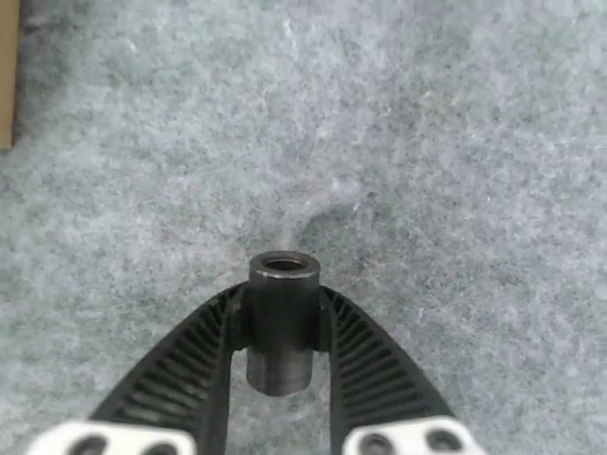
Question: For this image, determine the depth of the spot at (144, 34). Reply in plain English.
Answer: The z-distance from the camera to the spot at (144, 34) is 13.2 cm.

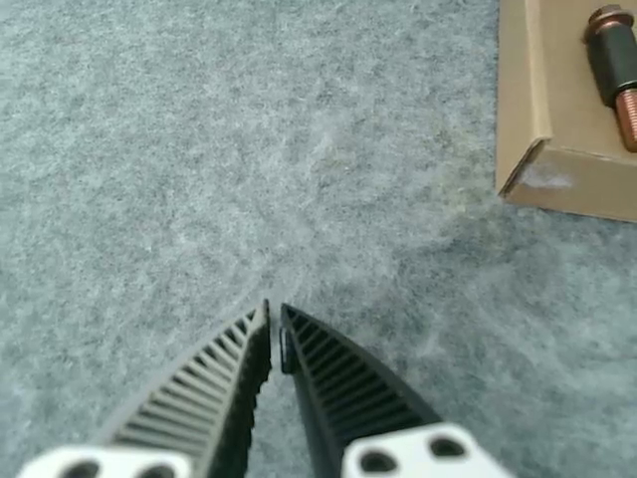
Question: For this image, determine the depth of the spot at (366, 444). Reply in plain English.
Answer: The z-distance from the camera to the spot at (366, 444) is 7.5 cm.

